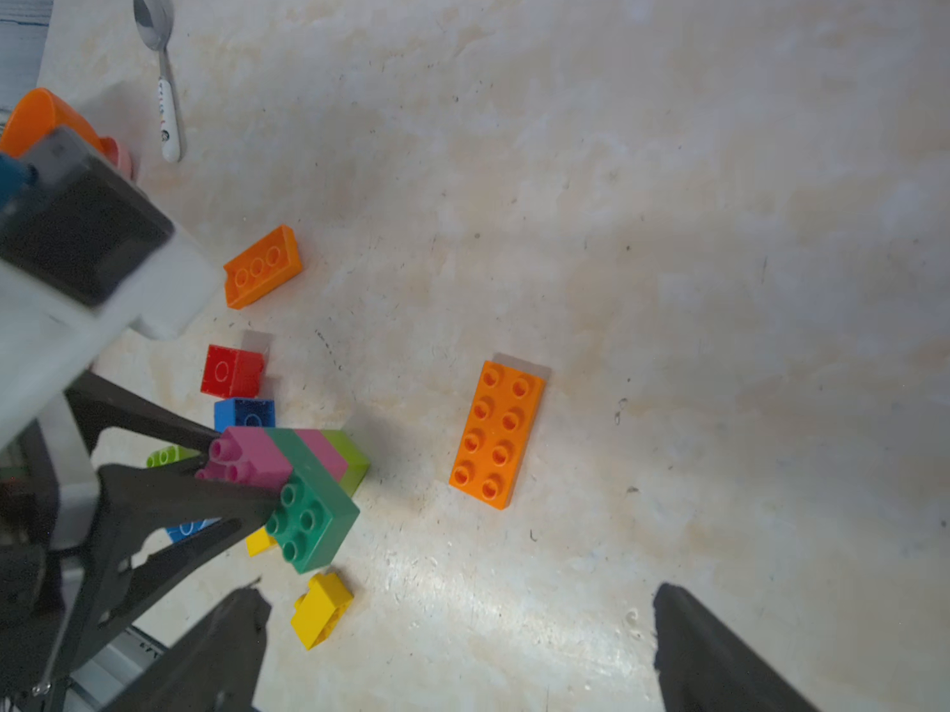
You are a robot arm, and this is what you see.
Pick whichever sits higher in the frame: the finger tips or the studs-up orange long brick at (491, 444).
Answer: The studs-up orange long brick at (491, 444).
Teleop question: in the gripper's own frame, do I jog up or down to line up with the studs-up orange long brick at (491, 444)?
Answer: Down.
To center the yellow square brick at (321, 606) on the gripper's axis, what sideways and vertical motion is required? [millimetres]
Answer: 78 mm left / 137 mm down.
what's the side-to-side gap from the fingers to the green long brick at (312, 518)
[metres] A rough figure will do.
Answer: 0.07 m left.
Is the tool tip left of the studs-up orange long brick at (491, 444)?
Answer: Yep.
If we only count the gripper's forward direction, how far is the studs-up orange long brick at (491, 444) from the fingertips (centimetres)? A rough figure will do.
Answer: 11 cm.
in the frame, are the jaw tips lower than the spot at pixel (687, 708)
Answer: Nope.
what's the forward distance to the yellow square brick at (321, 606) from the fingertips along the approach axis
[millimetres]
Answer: 92 mm.
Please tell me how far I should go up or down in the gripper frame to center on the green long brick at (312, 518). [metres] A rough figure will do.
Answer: 0.06 m down.
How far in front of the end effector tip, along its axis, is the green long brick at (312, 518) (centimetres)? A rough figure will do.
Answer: 8 cm.
